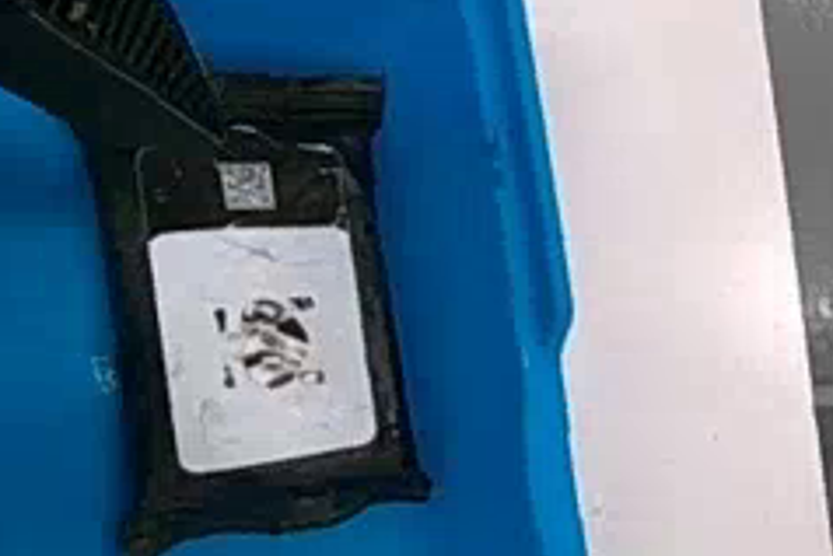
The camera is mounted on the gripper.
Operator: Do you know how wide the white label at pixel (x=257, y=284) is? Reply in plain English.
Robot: Side to side, the width of the white label at pixel (x=257, y=284) is about 6.1cm.
